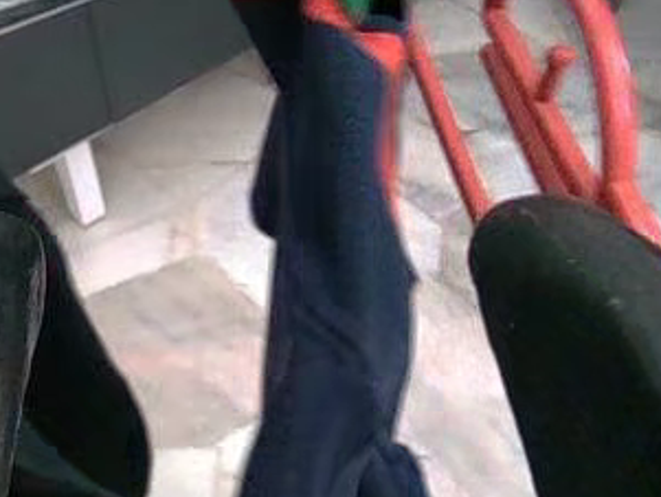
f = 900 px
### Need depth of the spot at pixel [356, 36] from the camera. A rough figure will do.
13 cm

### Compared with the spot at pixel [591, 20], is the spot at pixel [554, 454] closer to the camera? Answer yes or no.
yes

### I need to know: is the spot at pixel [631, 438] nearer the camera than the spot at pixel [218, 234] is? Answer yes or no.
yes

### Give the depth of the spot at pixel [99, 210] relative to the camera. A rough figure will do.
123 cm

